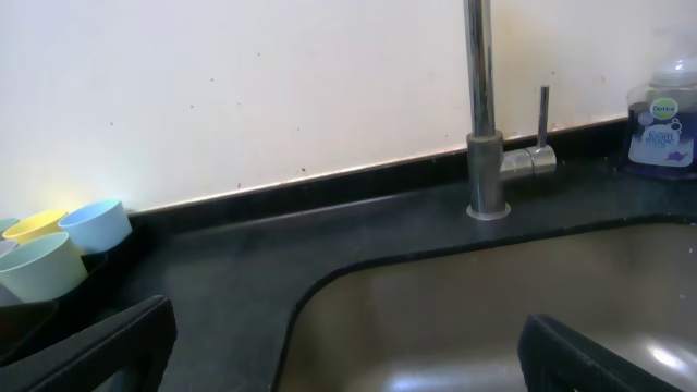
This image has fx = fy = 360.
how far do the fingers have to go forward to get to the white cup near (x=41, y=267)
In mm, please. 227 millimeters.
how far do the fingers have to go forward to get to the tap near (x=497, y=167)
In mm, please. 274 millimeters.
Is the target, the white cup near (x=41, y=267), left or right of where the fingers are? Left.
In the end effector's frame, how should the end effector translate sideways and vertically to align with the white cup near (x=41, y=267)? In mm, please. Left: 335 millimeters; down: 170 millimeters.
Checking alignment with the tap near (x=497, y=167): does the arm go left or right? Right.
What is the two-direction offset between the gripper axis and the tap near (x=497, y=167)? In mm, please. Right: 150 millimeters; down: 69 millimeters.
